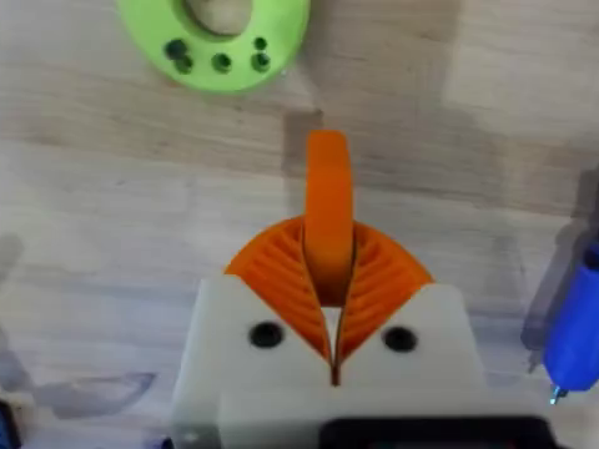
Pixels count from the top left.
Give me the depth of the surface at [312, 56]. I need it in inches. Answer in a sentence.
The camera is 9.3 inches from the surface at [312, 56].
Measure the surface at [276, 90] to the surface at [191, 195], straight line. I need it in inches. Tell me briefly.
About 3.4 inches apart.
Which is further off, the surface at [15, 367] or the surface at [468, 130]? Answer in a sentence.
That's the surface at [15, 367].
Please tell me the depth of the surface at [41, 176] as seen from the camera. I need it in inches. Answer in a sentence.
The depth is 11.1 inches.
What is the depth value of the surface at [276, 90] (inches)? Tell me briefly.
About 9.7 inches from the camera.
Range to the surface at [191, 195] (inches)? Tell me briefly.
11.2 inches from the camera.
